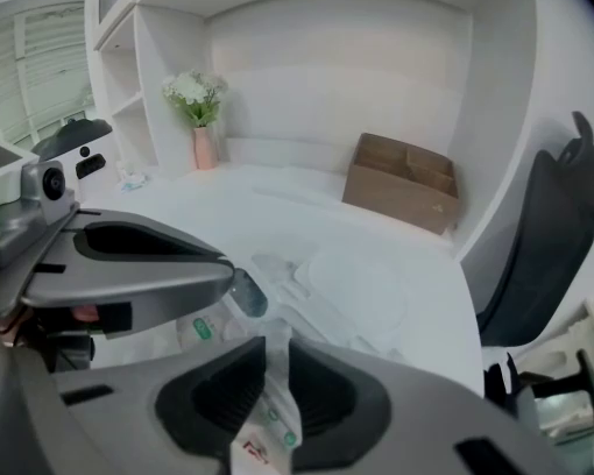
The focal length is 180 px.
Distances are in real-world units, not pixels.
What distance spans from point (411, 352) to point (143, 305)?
0.723 ft

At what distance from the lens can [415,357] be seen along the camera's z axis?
13.5cm

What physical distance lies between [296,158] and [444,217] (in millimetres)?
388

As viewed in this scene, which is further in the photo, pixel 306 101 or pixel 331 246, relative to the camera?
pixel 306 101

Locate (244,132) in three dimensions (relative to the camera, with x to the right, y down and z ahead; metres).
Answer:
(-0.162, -0.339, 0.507)

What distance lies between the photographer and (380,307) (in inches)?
7.06

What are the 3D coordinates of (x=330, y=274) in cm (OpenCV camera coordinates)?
(4.1, 4.5, 21.2)

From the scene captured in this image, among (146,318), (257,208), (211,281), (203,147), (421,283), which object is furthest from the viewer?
(203,147)

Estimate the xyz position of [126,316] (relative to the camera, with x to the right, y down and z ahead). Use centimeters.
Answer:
(-7.7, 3.4, 5.4)

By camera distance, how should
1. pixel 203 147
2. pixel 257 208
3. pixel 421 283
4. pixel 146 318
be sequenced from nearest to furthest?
pixel 146 318 < pixel 421 283 < pixel 257 208 < pixel 203 147

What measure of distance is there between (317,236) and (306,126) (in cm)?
34.7

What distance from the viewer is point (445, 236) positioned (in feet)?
0.884

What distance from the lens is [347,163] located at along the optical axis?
1.474 ft

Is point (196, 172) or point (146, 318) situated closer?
point (146, 318)

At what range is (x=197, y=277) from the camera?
0.082m

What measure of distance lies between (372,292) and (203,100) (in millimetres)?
518

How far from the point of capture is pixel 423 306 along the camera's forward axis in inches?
7.10

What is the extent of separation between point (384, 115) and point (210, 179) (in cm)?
46.3

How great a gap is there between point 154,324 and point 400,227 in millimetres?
339

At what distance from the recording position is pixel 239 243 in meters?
0.245

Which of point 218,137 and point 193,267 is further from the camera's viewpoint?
point 218,137

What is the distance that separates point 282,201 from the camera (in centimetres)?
33.8

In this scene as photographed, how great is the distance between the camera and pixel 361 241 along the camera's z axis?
10.19 inches
